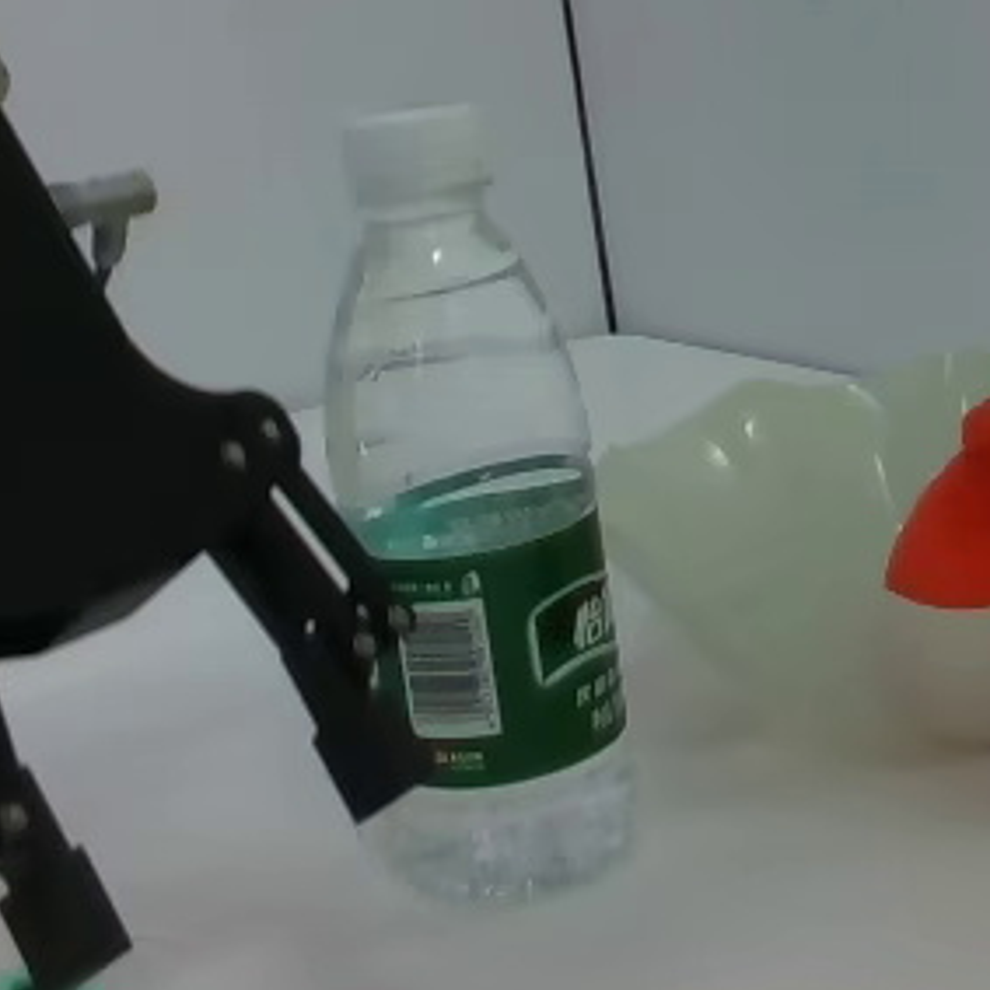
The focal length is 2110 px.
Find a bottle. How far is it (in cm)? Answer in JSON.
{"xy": [453, 397], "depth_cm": 46.3}
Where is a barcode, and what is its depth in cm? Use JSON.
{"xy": [446, 648], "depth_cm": 46.4}
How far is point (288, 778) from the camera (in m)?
0.562
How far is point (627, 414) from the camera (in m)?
0.907
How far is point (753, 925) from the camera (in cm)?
45.0
